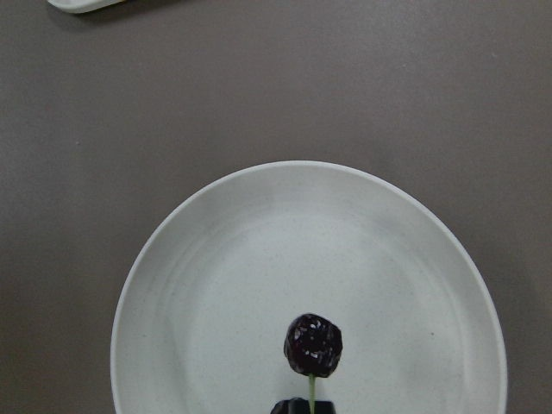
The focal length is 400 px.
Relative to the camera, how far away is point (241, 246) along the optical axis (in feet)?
0.77

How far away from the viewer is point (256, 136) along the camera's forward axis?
0.838 feet

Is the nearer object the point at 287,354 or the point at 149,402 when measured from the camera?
the point at 287,354

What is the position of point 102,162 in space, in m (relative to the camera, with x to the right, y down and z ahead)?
(-0.119, -0.029, 0.271)

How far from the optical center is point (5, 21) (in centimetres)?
31.0

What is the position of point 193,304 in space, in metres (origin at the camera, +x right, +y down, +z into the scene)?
(-0.048, 0.057, 0.231)

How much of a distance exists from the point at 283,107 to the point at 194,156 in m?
0.07

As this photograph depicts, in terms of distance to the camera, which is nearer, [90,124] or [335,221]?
[335,221]

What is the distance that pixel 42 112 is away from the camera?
287 millimetres

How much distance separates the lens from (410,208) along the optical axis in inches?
8.02

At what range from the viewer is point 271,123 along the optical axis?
0.838ft

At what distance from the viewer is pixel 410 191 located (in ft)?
0.76

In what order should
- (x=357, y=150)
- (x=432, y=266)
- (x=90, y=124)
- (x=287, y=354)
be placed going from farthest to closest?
(x=90, y=124) > (x=357, y=150) > (x=432, y=266) > (x=287, y=354)

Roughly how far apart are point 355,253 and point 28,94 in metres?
0.26

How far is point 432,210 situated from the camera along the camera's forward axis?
0.23 m

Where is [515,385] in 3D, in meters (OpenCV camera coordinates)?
(0.122, 0.093, 0.204)

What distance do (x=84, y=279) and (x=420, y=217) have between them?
0.681ft

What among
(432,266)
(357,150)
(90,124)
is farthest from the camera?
(90,124)

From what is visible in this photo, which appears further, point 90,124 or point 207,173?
point 90,124

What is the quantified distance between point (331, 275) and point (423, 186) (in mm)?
75

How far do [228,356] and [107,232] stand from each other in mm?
113

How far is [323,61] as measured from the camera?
258mm

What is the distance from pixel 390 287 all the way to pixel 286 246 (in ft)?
0.20
